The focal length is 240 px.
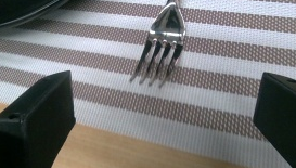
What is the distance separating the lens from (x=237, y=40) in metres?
0.148

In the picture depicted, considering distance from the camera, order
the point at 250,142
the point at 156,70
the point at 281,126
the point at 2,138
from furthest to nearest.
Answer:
the point at 156,70 > the point at 250,142 > the point at 281,126 > the point at 2,138

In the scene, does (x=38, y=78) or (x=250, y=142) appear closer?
(x=250, y=142)

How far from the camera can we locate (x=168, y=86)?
14.4 cm

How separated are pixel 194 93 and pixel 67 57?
0.092 meters

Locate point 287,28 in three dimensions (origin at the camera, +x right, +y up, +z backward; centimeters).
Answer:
(8.5, 3.4, -14.5)

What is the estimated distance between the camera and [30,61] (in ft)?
0.557

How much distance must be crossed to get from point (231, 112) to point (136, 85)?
0.190 ft

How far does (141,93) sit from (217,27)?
0.215 feet

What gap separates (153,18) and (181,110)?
2.75 inches

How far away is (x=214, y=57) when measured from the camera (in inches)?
5.75

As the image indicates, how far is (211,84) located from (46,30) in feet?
0.426

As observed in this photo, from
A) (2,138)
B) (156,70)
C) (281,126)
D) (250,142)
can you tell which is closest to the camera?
(2,138)

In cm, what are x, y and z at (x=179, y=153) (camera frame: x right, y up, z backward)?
(1.7, -3.7, -12.9)

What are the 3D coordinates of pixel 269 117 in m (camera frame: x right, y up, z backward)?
(0.046, -0.013, -0.090)

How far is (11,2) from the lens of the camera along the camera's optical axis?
180 millimetres

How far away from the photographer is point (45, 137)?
73 millimetres

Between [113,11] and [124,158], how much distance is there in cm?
10.5

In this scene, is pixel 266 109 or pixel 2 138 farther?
pixel 266 109

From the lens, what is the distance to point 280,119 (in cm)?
8.5

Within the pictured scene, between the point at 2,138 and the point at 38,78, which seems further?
the point at 38,78

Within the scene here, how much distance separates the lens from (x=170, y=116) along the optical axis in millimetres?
137

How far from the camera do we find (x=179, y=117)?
0.446 ft
